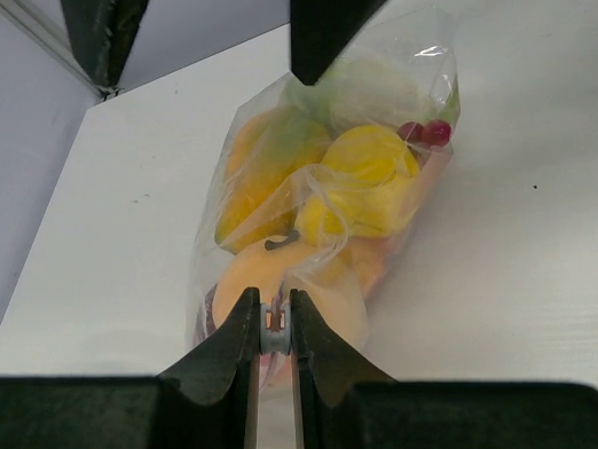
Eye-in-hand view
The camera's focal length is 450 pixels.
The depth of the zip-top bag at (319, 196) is 24 centimeters.
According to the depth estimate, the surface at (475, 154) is 35 centimeters from the camera.
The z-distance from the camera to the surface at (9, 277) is 60 centimeters.
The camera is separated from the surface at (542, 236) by 30 centimeters.
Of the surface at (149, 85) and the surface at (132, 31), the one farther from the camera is the surface at (149, 85).
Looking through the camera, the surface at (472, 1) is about 43 centimeters away.
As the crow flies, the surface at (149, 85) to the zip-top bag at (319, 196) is 54 centimeters.
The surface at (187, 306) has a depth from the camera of 41 centimeters.
